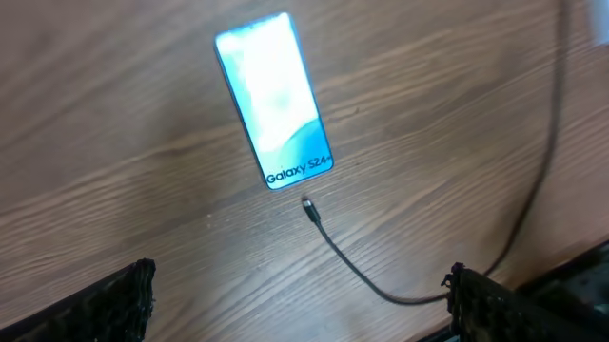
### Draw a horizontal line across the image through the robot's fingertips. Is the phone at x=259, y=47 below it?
No.

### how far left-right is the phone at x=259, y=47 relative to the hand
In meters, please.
Around 0.042 m left.

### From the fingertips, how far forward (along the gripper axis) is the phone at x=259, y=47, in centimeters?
Roughly 23.3 cm.

